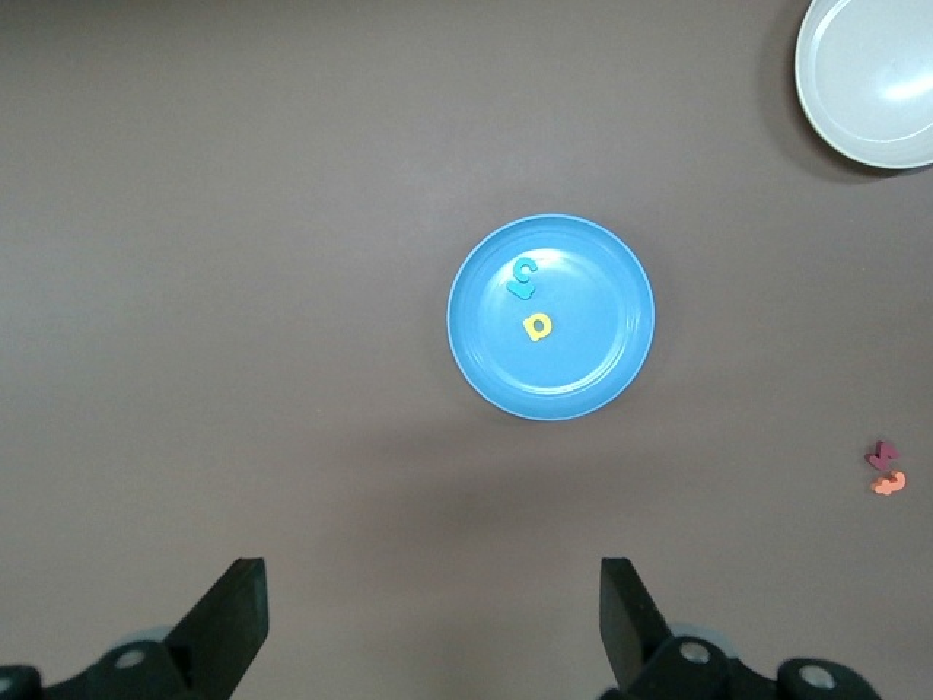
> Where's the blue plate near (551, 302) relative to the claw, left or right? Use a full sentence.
Relative to the end effector, the blue plate near (551, 302) falls on the right.
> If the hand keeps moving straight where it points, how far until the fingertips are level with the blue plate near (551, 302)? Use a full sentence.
Measured along the approach axis, the fingertips are short of the blue plate near (551, 302) by 15.8 in.
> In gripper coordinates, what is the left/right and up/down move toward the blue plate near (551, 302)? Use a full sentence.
It's 3.5 in right and 3.2 in up in the gripper's frame.
